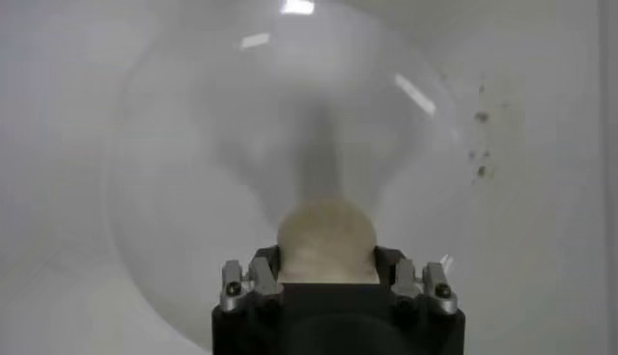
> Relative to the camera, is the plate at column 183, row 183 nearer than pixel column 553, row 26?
Yes.
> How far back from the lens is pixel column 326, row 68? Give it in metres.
0.297 m.
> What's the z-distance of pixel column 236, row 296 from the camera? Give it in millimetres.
144 mm.
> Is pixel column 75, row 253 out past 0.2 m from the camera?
Yes.
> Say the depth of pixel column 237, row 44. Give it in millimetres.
278 mm.
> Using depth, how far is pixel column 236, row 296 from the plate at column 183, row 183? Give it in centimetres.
16.1 cm.
